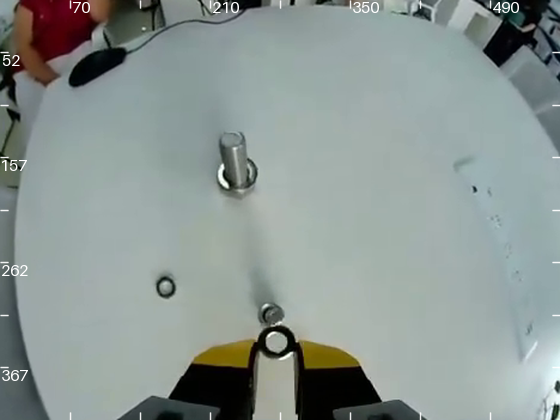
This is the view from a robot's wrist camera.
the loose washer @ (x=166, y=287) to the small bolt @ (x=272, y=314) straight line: 9.2 cm
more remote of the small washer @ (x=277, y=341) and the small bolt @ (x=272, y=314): the small bolt
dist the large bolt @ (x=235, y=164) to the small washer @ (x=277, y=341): 12.8 cm
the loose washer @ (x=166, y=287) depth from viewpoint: 19.4 cm
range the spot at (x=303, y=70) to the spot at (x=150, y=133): 21.6 cm
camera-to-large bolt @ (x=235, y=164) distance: 18.8 cm
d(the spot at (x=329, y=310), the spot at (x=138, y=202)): 20.5 cm
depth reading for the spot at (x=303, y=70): 31.4 cm
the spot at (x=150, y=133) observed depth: 25.5 cm
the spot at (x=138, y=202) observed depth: 22.2 cm
